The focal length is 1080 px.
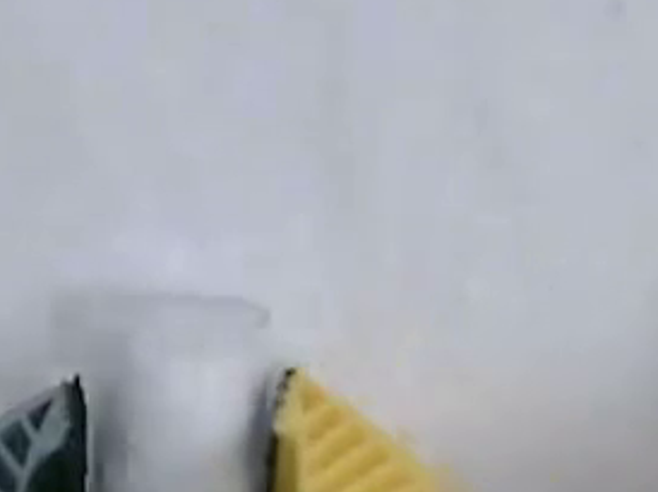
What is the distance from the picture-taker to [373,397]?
0.425 feet

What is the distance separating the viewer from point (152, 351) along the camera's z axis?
0.408 feet

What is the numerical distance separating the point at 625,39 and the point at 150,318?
6.1 centimetres

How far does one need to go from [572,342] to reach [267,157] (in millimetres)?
40

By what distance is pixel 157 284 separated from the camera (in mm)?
127

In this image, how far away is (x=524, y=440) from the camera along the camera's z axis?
0.131 metres

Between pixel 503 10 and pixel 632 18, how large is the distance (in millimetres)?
14

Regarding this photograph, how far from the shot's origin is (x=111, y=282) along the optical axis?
0.417 ft

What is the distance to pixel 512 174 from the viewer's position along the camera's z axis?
0.412ft

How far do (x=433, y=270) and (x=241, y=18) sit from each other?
0.036 meters

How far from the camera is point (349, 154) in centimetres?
12.5

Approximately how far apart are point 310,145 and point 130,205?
0.022m

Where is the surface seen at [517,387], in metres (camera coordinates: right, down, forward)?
(0.021, 0.016, 0.129)

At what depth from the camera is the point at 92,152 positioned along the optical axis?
0.125 metres

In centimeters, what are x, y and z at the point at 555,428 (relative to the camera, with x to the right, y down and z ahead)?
(2.6, 2.1, 13.0)

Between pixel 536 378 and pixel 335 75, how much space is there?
42 mm

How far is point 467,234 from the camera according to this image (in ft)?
0.416

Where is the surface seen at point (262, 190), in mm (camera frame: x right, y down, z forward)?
(-8, -6, 126)
